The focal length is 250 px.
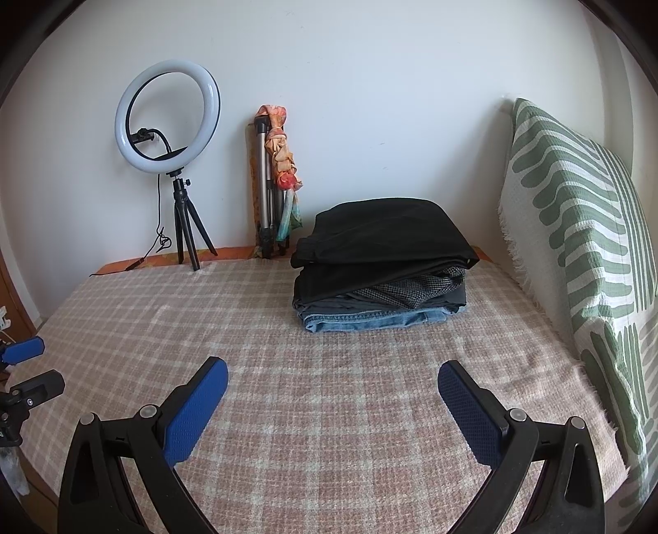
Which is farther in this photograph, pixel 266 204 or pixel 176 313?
pixel 266 204

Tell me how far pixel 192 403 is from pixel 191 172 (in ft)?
1.97

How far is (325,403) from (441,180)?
20.57 inches

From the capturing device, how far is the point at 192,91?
1.252 feet

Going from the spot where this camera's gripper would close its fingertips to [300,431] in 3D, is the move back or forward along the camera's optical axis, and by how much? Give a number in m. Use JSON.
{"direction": "forward", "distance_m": 0.095}

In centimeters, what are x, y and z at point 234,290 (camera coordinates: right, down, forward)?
(-17.6, 1.0, 43.6)

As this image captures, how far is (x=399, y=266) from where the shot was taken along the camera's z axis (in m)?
0.30

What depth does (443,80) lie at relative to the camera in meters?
0.38

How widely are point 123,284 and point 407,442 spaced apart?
67.1 centimetres

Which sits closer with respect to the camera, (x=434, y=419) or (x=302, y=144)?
(x=434, y=419)

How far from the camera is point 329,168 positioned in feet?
1.67

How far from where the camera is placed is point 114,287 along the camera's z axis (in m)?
0.46

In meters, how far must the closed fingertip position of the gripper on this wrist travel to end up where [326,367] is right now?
0.18

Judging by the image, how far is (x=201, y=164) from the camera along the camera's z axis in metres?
0.49

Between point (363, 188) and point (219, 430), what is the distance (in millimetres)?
520

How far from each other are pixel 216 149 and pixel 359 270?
44.2 centimetres

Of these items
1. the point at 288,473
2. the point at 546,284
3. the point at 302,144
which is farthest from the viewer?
the point at 302,144

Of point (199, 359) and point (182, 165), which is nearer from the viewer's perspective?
point (199, 359)

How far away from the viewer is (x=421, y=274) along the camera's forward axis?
29.9 cm

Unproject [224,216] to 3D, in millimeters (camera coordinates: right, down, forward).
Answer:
(-260, -166, 563)

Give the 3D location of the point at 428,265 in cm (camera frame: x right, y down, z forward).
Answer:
(11.9, -2.4, 29.5)

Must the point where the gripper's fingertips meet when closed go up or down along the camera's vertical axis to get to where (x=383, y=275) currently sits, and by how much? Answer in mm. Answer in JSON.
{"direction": "up", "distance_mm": 48}

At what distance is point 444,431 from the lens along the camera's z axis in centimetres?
21.2

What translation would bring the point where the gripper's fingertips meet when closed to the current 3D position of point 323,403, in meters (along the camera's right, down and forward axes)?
(-0.010, 0.092, 0.123)

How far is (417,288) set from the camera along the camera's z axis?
0.31 meters

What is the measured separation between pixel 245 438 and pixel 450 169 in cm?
62.6

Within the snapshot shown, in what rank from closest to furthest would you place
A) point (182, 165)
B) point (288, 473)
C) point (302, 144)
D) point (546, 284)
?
point (288, 473)
point (546, 284)
point (182, 165)
point (302, 144)
